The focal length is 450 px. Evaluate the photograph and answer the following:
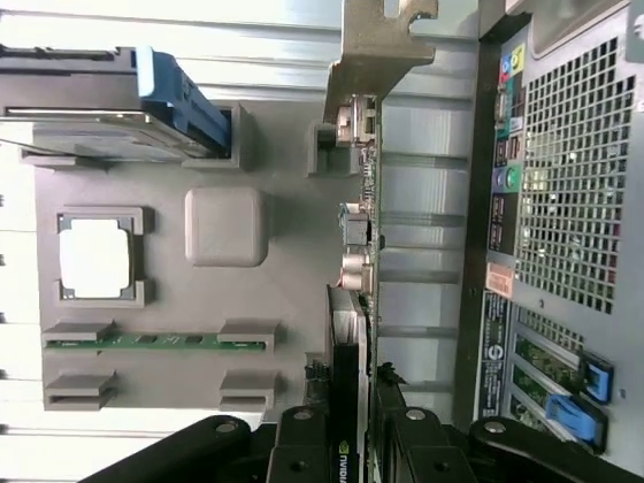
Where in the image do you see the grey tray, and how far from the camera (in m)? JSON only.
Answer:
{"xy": [285, 304], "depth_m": 0.311}

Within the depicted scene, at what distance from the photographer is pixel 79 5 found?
0.297 m

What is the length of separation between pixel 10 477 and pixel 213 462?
329mm

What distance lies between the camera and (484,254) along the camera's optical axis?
298 mm

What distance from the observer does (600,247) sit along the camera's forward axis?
182 millimetres

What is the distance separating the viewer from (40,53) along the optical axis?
0.149 meters

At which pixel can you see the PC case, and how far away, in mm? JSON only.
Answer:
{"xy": [583, 191], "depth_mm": 195}

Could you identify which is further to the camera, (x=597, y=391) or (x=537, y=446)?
(x=597, y=391)

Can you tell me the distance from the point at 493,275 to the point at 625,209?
0.122m

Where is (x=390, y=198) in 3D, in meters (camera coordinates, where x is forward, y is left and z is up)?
(0.310, -0.047, 0.030)

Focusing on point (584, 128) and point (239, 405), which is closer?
point (584, 128)

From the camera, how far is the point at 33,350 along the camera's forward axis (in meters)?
0.315

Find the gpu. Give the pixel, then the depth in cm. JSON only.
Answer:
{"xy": [360, 224], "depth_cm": 14.7}

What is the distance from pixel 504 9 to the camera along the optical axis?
25.2 cm

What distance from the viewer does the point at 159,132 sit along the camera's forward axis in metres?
0.182

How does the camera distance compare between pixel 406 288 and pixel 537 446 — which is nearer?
pixel 537 446

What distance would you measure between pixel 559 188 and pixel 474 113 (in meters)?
0.096

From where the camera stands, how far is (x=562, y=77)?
216mm

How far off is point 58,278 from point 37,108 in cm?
18.4

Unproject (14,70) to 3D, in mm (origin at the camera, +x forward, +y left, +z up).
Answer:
(148, 101, 56)
